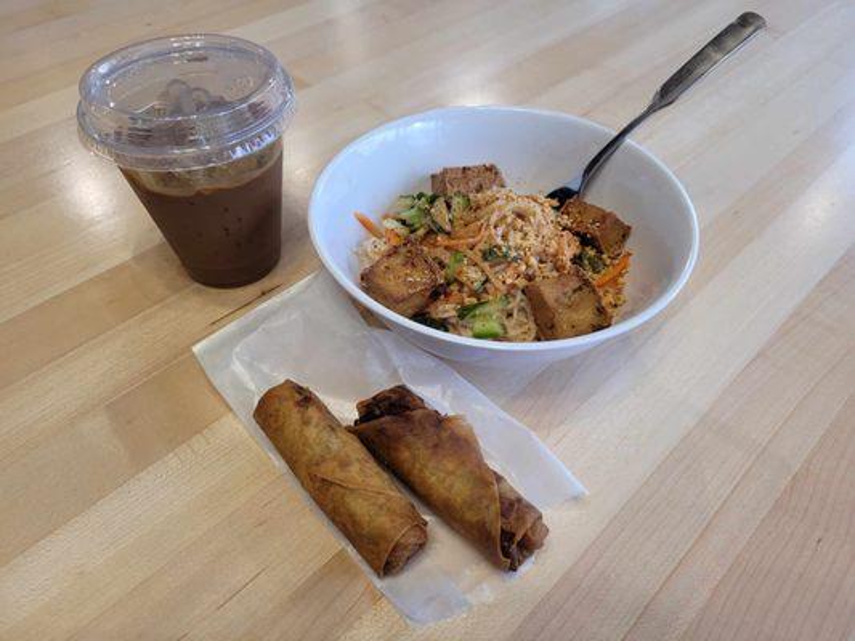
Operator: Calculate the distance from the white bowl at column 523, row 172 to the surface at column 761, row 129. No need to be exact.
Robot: 202 mm
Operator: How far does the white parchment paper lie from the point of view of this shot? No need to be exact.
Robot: 400 mm
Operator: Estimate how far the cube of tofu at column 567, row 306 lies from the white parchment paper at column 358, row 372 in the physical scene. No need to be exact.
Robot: 105 mm
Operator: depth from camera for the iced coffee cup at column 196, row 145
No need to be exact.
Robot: 368 mm
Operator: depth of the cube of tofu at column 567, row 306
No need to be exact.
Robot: 396 mm
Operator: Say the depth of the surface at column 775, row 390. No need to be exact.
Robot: 406 mm
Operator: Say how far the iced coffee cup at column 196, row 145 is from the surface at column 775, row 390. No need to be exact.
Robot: 298 mm
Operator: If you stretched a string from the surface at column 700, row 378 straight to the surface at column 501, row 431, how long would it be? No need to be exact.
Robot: 108 mm
